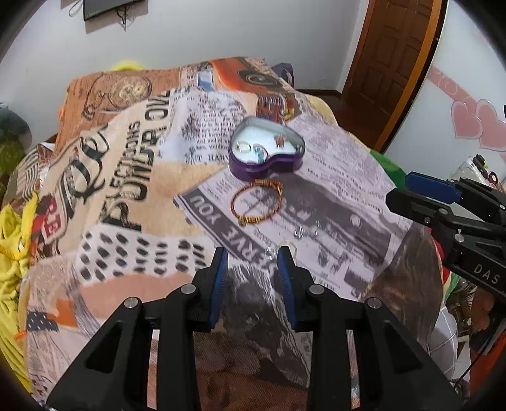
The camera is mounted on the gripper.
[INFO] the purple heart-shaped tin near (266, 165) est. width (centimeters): 9.8
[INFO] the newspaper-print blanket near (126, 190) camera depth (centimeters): 16.9
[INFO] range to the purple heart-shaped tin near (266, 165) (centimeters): 22.8
